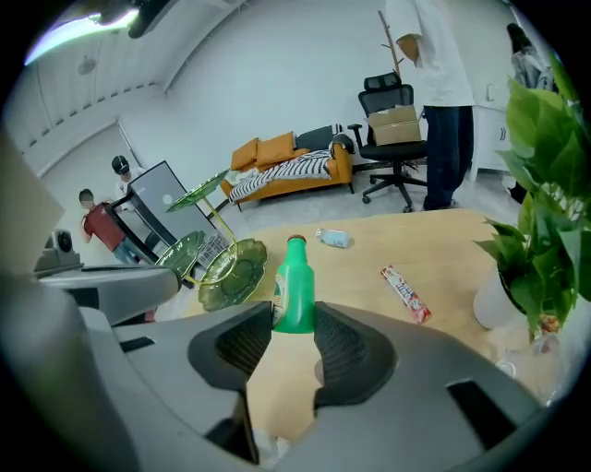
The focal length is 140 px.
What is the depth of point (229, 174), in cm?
189.0
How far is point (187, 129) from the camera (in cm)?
190.9
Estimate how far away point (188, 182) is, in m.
2.181
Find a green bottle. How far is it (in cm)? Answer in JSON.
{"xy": [296, 281], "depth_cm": 11.0}
